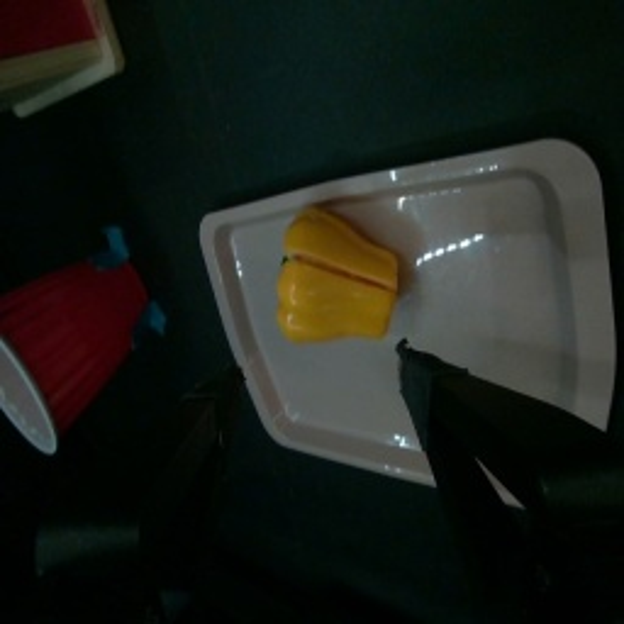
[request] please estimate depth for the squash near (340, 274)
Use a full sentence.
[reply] From where the picture was taken, the squash near (340, 274) is about 7.2 inches away.
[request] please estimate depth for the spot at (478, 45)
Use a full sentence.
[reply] From where the picture was taken, the spot at (478, 45) is about 5.6 inches away.
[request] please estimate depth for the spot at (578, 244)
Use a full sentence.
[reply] From where the picture was taken, the spot at (578, 244) is about 6.0 inches away.
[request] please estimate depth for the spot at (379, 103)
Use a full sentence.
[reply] From where the picture was taken, the spot at (379, 103) is about 6.8 inches away.
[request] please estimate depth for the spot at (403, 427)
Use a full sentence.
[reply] From where the picture was taken, the spot at (403, 427) is about 9.8 inches away.
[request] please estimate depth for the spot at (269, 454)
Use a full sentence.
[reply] From where the picture was taken, the spot at (269, 454) is about 13.8 inches away.
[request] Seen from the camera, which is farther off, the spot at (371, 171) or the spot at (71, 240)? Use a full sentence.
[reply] Depth comparison of the spot at (371, 171) and the spot at (71, 240): the farther is the spot at (71, 240).
